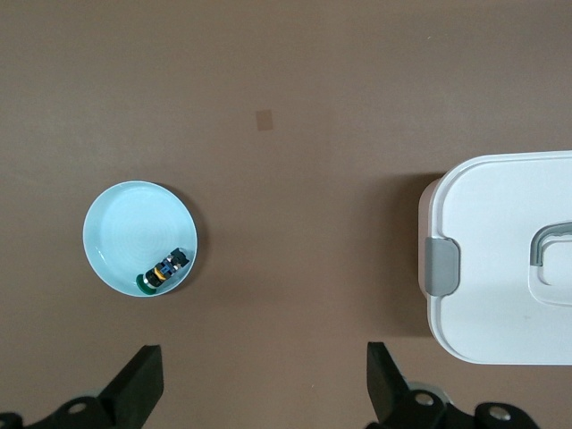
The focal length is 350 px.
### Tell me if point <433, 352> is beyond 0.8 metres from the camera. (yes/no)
no

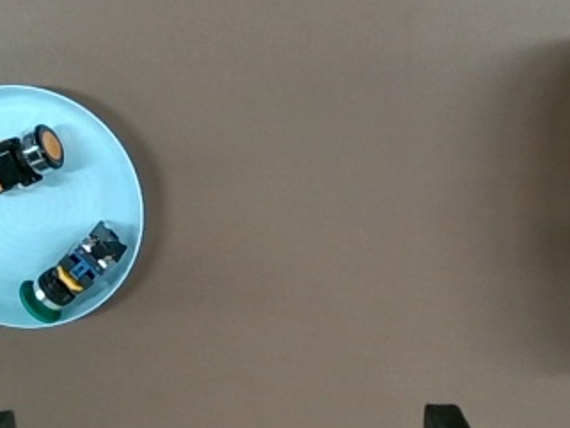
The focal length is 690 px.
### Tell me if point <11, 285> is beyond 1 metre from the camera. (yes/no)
no

